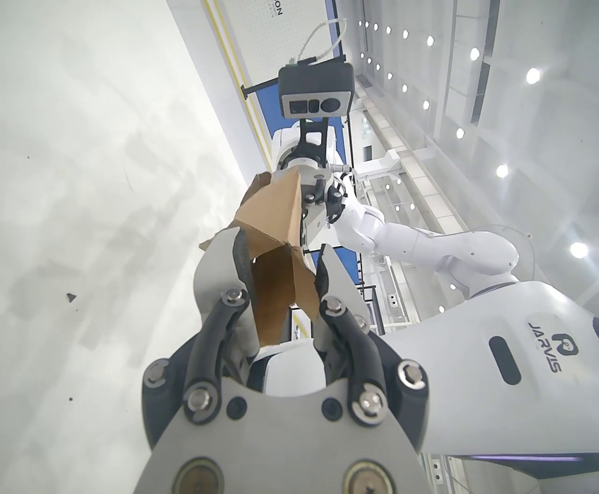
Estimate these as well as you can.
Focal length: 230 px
What's the z-distance of the spot at (172, 267) from the camera?
Answer: Somewhere near 31.0 cm.
Need depth of the carton at (274, 219) from the camera.
Answer: 14.1 cm from the camera.
Farther one, the spot at (74, 36) or the spot at (218, 211)?
Answer: That's the spot at (218, 211).
Of the spot at (419, 17) and the spot at (61, 113), which lies nearer to the camera?
Answer: Should be the spot at (61, 113).
Kindly provide the distance between the spot at (172, 267) and the carton at (274, 219).
Answer: The distance is about 23.0 cm.
Range to the spot at (398, 138)?
Answer: I'd say 592.7 cm.
